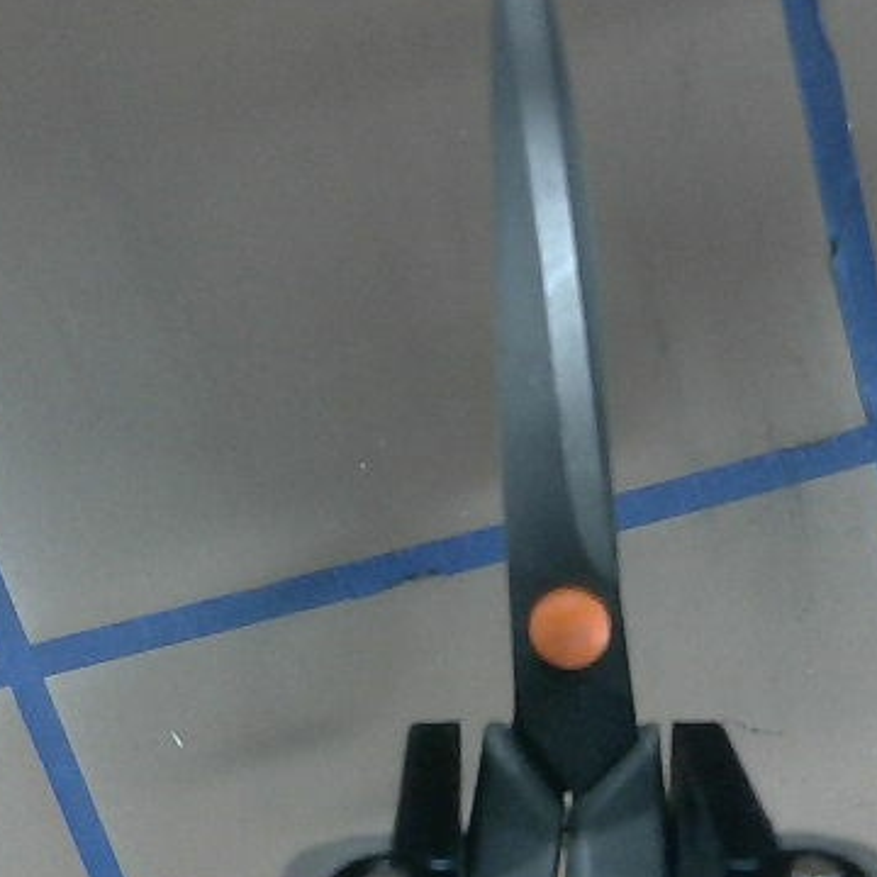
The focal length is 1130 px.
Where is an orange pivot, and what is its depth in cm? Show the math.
Pixel: (571, 617)
Endpoints: (570, 588), (570, 671)
Span in pixels = 671 − 588 = 83 px
Physical span ≈ 1.0 cm
Distance = focal length × physical span / span in pixels = 1130 × 1.0 / 83 = 13.6 cm
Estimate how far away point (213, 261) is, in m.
0.28
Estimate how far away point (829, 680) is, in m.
0.30
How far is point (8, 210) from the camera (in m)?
0.28
